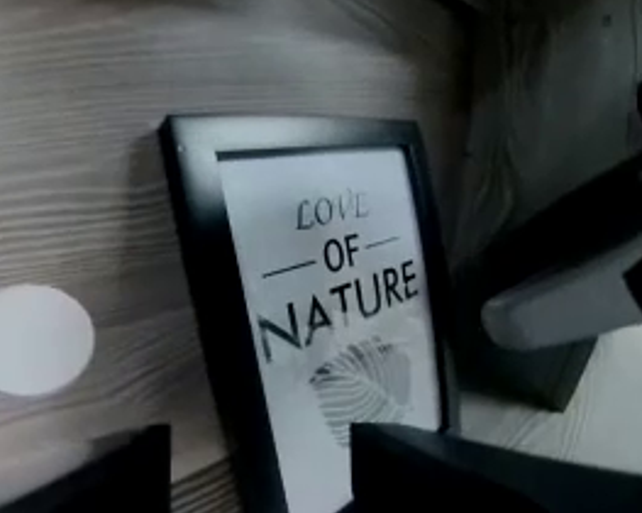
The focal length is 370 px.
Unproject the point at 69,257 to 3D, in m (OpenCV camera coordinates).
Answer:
(-0.089, 0.001, 0.113)

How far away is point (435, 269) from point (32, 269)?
0.208 m

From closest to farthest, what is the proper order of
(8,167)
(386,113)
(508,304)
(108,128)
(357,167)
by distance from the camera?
(8,167)
(108,128)
(508,304)
(357,167)
(386,113)

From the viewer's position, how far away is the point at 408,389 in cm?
20.9

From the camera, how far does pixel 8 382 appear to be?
0.105m

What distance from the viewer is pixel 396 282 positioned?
0.201 meters

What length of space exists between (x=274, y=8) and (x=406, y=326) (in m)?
0.173

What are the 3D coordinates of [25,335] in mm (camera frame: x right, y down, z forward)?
(-107, 31, 107)

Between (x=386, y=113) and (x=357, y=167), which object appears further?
(x=386, y=113)

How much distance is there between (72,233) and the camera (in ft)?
0.363

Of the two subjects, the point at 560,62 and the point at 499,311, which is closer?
the point at 499,311

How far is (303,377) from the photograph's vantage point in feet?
0.530

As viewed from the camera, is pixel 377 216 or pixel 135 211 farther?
pixel 377 216

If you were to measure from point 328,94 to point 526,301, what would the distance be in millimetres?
131

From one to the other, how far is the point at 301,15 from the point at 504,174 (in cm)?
19.2

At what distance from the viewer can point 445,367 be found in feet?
0.761

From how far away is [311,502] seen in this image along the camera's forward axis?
0.547 ft

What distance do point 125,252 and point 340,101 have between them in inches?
5.04

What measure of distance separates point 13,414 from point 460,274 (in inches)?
12.30

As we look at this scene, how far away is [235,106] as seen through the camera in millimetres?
142

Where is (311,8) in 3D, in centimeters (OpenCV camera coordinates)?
(-0.1, -11.5, 15.3)

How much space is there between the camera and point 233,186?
13.4 cm

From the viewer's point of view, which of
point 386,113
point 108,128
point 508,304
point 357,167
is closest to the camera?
point 108,128
